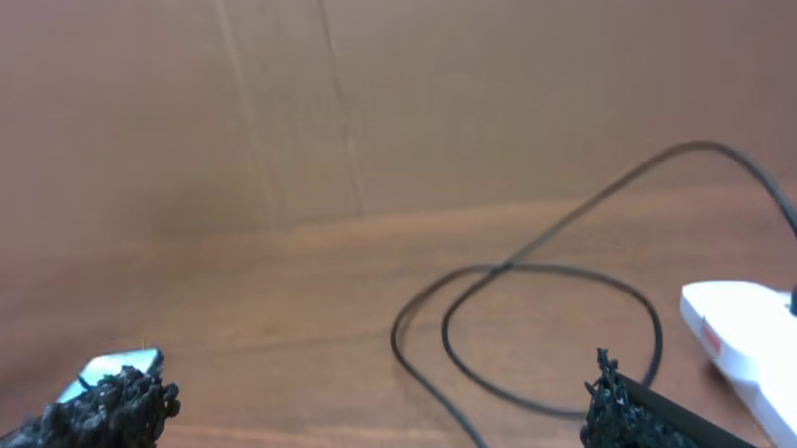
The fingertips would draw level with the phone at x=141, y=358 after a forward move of 10.2 inches.
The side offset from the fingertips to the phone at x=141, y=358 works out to 9.0 inches left.
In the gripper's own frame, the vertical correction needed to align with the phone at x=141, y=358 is 8.4 inches down.
